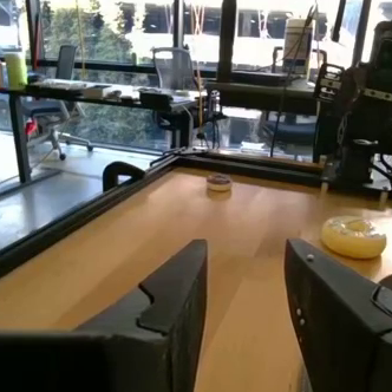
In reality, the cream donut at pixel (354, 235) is 8.0 centimetres wide.
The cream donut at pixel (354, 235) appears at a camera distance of 48.7 centimetres.
